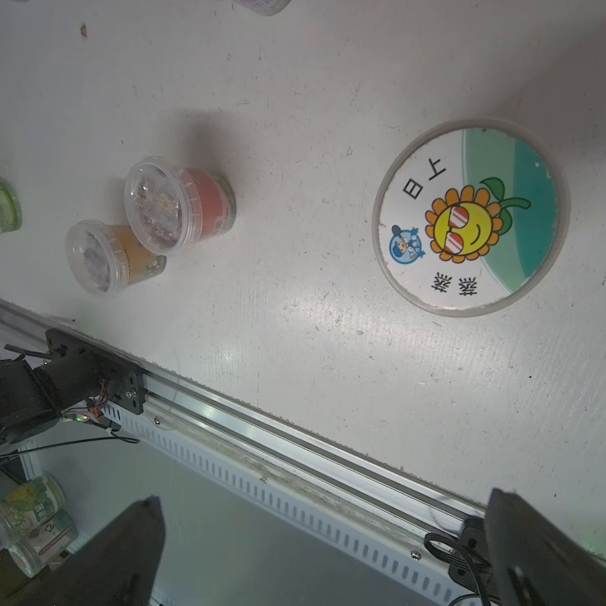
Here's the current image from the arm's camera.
- How far off is the sunflower jar from the hand's fingertips, in mm?
- 132 millimeters
